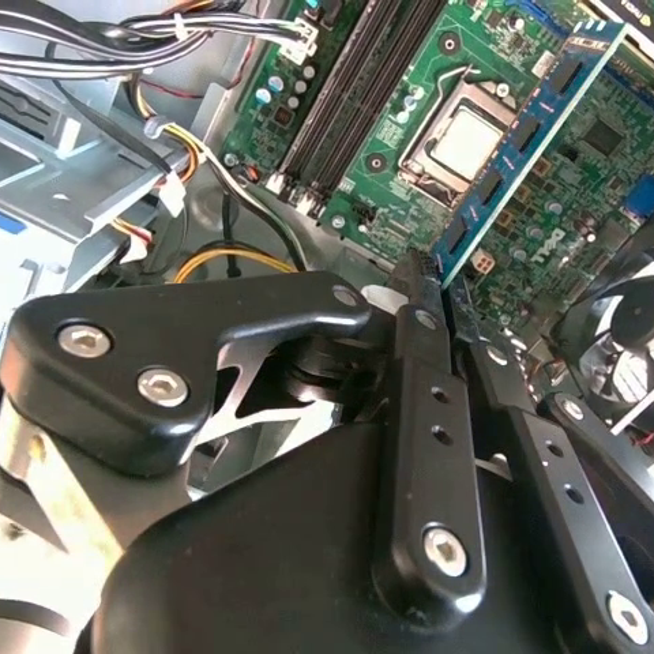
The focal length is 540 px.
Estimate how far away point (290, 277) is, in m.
0.112
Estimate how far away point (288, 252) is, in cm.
34.7
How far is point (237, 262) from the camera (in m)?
0.356
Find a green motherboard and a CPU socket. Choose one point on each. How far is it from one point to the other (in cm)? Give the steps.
Green motherboard: at (638, 128), depth ≈ 31.1 cm
CPU socket: at (453, 143), depth ≈ 30.7 cm
Gap in the image plane ≈ 10.9 cm
Depth gap = 31.1 − 30.7 = 0.4 cm
Straight-line distance = √(gap in the image plane² + depth gap²) = √(10.9² + 0.4²) = 10.9 cm
